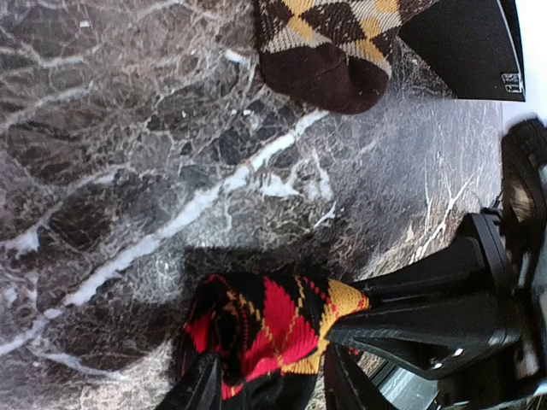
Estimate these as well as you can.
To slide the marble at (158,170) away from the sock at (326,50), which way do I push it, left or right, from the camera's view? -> Left
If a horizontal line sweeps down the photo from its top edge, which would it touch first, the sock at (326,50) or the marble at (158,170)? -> The sock
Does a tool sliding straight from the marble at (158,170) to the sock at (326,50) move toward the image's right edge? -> Yes
